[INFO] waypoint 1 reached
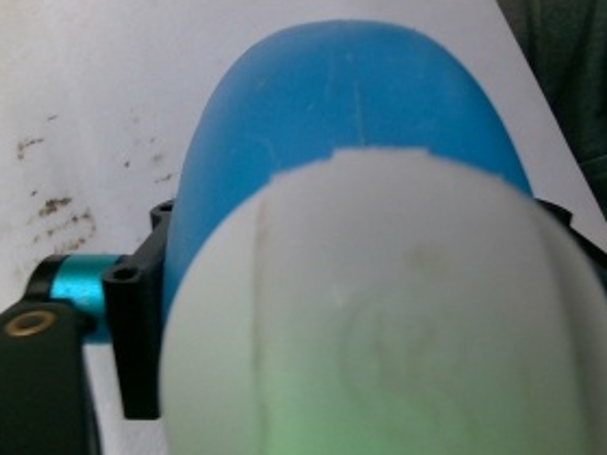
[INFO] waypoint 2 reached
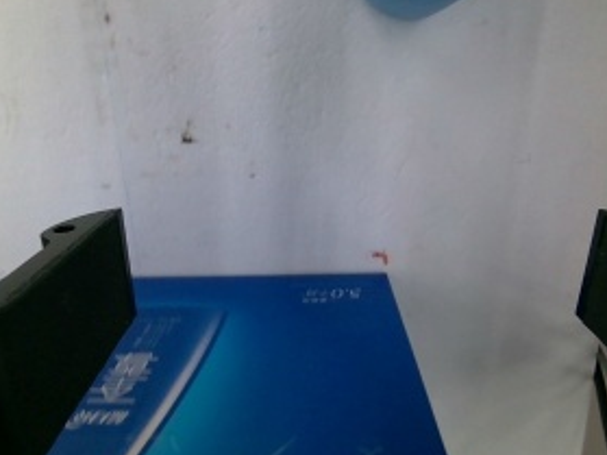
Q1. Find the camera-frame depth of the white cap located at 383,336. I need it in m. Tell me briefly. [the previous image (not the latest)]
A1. 0.064 meters, roughly.

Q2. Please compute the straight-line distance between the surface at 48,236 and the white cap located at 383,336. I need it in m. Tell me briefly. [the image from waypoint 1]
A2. Estimated: 0.215 meters.

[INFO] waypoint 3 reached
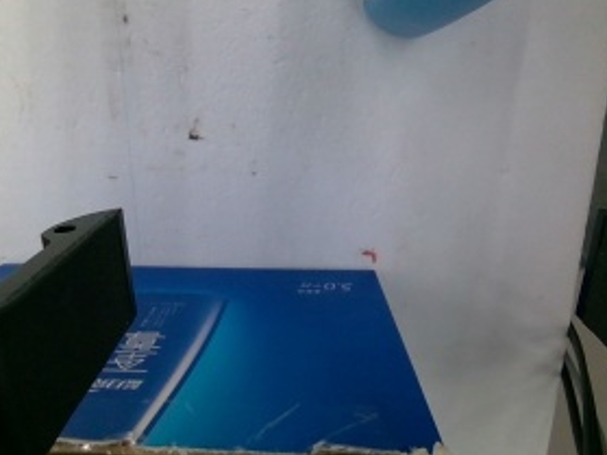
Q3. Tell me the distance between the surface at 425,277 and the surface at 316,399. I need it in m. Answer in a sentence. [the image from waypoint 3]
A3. It's about 0.158 meters.

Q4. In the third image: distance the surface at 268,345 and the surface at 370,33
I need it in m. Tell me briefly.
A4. Close to 0.186 meters.

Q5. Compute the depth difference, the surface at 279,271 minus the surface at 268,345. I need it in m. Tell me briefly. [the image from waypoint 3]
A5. Roughly 0.087 meters farther from the camera.

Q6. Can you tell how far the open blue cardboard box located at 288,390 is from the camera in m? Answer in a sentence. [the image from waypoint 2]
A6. It's roughly 0.192 meters from the lens.

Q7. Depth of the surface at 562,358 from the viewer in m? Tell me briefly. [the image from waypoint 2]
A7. Roughly 0.315 meters from the viewpoint.

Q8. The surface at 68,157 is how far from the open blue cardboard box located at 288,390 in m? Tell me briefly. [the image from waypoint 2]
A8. Around 0.192 meters.

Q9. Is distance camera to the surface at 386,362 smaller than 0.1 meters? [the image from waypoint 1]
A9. yes

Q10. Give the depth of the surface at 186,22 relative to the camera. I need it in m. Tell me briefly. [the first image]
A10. Roughly 0.237 meters from the viewpoint.

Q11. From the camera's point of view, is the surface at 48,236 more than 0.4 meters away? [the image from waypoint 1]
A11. no

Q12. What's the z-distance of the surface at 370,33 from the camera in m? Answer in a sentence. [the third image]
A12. The camera is 0.276 meters from the surface at 370,33.

